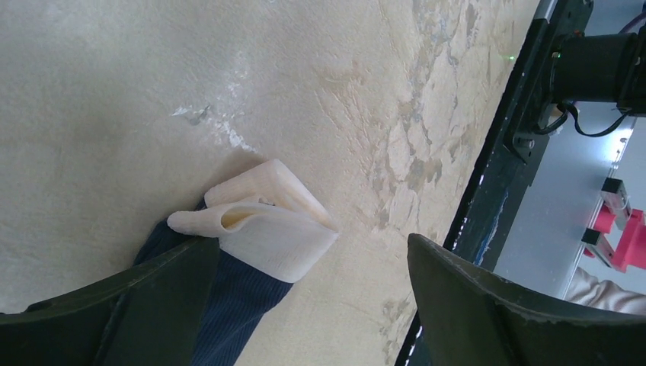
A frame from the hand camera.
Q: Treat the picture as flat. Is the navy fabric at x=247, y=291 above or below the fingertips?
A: In the picture, the navy fabric at x=247, y=291 is below the fingertips.
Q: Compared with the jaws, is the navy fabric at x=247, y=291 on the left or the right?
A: From what I can see, left.
